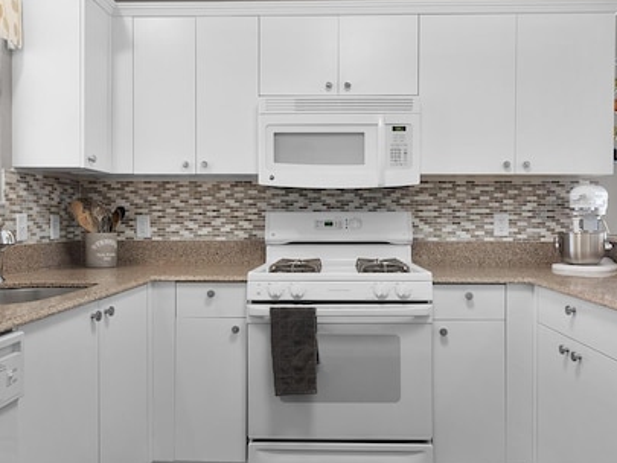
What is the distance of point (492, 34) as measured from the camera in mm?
2524

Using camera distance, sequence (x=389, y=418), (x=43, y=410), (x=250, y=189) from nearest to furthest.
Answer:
(x=43, y=410), (x=389, y=418), (x=250, y=189)

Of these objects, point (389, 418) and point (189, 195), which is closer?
point (389, 418)

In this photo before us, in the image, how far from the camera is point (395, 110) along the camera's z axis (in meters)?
2.51

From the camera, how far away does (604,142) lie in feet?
8.20

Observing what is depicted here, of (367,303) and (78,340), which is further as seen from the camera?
(367,303)

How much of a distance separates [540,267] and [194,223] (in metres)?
1.85

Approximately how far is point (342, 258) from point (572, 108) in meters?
1.32

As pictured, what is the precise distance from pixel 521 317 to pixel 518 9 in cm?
144

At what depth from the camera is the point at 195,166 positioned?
263 centimetres

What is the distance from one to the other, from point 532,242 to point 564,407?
109 cm

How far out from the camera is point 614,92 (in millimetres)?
2584

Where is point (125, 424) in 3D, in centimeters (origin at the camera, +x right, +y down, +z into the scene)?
(-69, 73, 206)

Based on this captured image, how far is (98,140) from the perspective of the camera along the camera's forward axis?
2.48 meters

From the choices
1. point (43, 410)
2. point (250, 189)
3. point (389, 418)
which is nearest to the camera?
point (43, 410)

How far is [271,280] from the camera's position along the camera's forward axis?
7.32 feet

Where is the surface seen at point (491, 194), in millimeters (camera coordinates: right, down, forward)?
(980, -199, 2830)

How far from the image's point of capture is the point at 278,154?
100 inches

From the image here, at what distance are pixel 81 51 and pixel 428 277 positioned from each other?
1.76 m

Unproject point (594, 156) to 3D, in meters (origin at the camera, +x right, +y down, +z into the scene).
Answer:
(1.37, -0.36, 2.51)

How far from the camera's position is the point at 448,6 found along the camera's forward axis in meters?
2.52

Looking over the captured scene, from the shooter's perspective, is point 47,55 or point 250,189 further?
point 250,189

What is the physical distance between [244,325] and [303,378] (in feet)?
1.16
